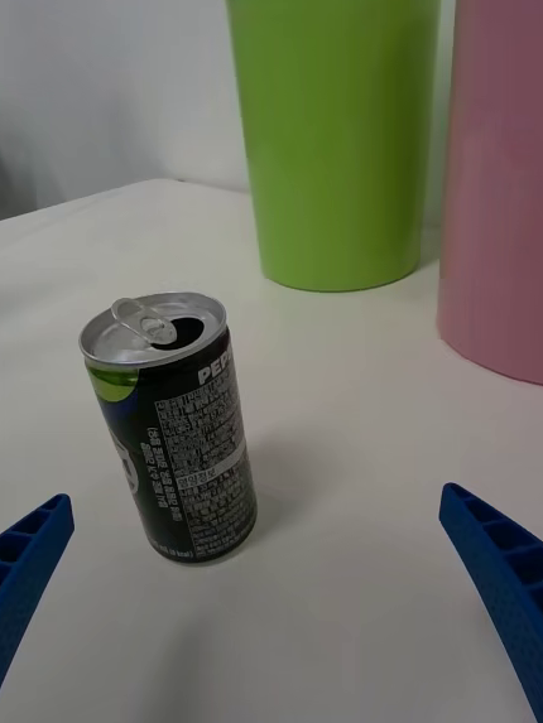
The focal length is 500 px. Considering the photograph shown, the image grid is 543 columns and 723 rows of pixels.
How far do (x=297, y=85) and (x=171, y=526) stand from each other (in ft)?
1.001

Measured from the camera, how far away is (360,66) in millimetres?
333

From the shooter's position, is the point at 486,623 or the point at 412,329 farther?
the point at 412,329

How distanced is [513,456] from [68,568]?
0.704 feet

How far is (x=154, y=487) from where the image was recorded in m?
0.183

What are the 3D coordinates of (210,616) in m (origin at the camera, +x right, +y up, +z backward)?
(-0.024, -0.098, -0.189)

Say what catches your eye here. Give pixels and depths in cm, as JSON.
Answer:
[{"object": "can", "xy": [179, 425], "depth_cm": 16.8}]

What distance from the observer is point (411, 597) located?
0.620 ft

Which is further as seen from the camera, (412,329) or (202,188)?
(202,188)

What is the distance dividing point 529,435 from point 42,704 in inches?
9.61

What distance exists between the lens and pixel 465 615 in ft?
0.597

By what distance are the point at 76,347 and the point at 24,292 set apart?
16.0cm

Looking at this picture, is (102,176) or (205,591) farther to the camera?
(102,176)

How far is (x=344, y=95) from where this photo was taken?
1.124 feet

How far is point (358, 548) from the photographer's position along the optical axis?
0.210 m

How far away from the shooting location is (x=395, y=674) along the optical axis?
16.6 cm

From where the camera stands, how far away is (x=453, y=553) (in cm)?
20.4

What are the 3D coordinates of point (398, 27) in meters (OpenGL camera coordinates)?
(0.083, 0.220, -0.326)
